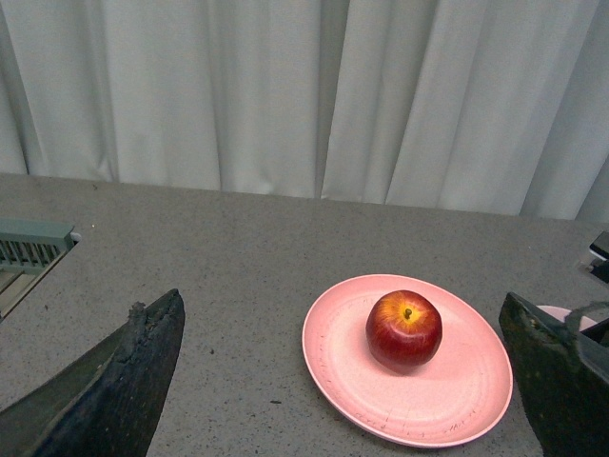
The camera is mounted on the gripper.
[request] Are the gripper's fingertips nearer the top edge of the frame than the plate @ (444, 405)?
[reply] yes
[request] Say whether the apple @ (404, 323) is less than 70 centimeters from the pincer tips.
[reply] yes
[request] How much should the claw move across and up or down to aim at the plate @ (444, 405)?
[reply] 13.3 centimeters to the right and 27.5 centimeters down
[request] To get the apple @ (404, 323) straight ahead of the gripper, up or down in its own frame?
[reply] down
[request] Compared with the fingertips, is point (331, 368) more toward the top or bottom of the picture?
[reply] bottom
